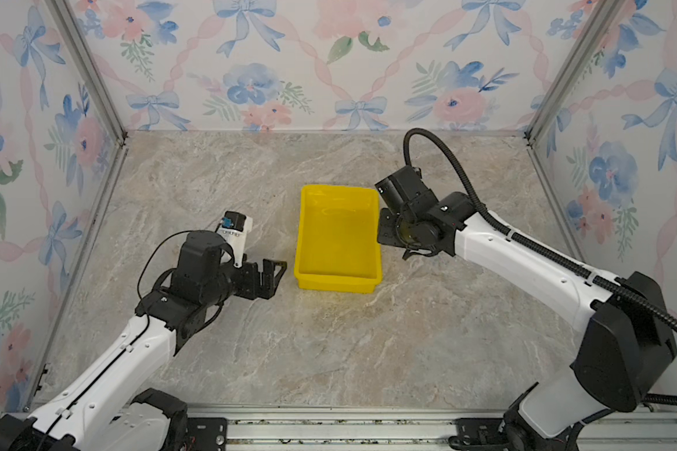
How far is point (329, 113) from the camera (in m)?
1.207
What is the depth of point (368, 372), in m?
0.834
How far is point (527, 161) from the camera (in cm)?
116.6
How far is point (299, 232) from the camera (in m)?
0.946
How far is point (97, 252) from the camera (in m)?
0.998
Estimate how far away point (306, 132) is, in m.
1.233
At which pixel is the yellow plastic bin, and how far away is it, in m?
(338, 252), 0.994 m
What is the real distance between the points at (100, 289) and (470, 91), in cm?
102.5
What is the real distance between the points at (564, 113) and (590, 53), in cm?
17.1
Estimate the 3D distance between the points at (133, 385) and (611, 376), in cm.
52.4
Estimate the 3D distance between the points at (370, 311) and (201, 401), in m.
0.371
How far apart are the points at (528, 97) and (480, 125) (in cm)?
13.9
